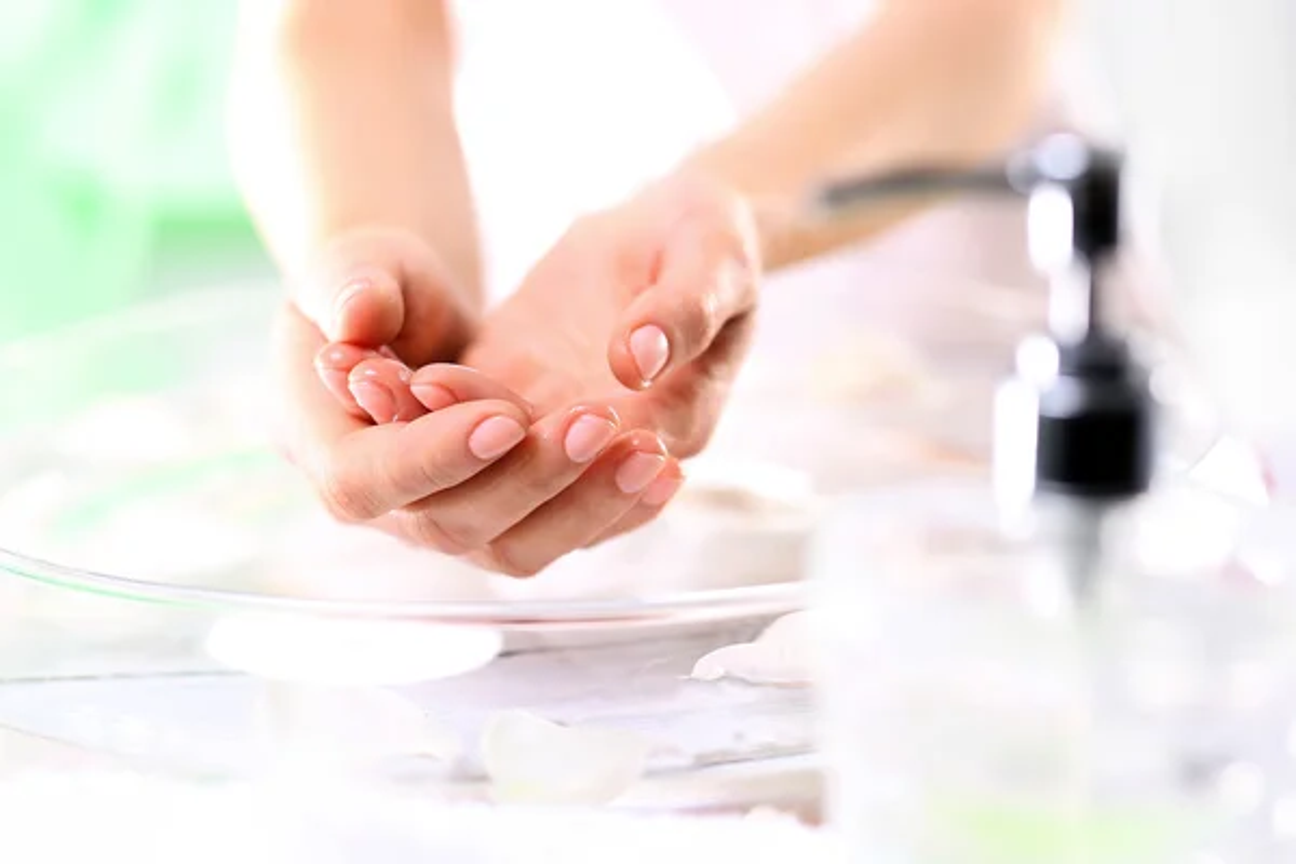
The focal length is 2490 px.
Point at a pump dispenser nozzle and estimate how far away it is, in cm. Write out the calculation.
Pixel: (1081, 333)
Edges: (999, 165), (1128, 493)
Size in the image = sqrt((1128 - 999)**2 + (493 - 165)**2) = 352 px
True size ~ 6.3 cm
Distance = focal length * true size / size in the image = 2490 * 6.3 / 352 = 44.6 cm
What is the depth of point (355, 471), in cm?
58.3
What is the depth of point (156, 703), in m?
0.556
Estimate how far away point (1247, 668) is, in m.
0.467
